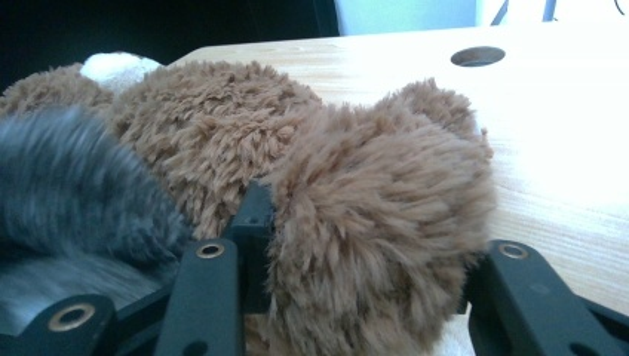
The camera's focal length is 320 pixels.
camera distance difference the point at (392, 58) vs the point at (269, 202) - 0.29m
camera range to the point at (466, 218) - 0.07m
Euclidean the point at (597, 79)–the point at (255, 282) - 0.31m
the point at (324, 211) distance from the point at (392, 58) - 0.35m
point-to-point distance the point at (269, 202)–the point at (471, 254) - 0.05m
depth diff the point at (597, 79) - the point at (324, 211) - 0.17m
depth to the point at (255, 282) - 0.08m
